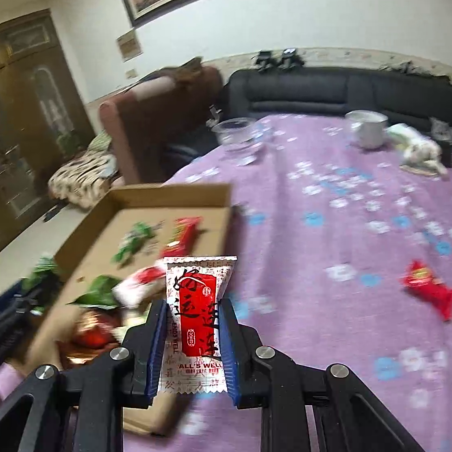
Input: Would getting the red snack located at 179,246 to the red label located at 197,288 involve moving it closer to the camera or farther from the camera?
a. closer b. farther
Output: a
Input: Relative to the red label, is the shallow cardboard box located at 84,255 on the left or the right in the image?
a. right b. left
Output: b
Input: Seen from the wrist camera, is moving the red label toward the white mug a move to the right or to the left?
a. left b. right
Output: b
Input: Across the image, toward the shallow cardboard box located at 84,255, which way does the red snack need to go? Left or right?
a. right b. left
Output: b
